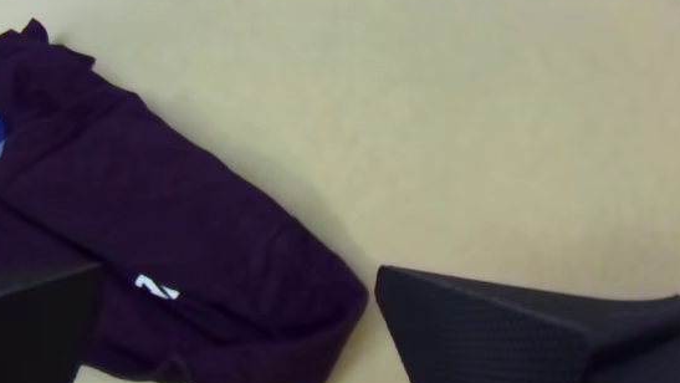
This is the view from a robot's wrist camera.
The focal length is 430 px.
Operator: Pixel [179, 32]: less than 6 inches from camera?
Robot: no
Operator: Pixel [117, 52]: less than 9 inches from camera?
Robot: no
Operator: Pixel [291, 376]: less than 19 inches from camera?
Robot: yes
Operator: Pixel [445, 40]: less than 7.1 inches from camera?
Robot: no
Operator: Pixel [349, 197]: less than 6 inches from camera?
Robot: no
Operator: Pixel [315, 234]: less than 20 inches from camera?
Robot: yes
